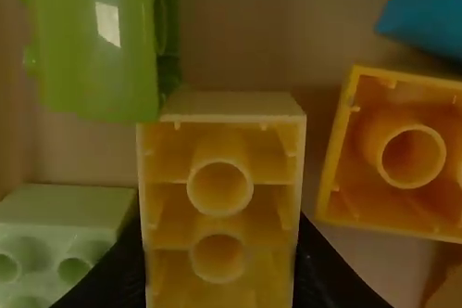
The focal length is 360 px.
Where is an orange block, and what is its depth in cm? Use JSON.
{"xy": [418, 152], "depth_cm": 8.1}
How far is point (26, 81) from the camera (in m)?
0.097
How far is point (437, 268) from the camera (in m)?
0.107
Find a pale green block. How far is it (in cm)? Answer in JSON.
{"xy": [53, 237], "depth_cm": 8.4}
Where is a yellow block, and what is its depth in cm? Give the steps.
Pixel: (220, 199)
Opposite edges: (140, 205), (299, 205)
Apparent size = 299 - 140 = 159 px
Real size ≈ 3.2 cm
Depth = focal length · real size / apparent size = 360 · 3.2 / 159 = 7.2 cm
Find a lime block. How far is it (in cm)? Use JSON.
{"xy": [94, 24], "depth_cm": 6.3}
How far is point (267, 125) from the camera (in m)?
0.073
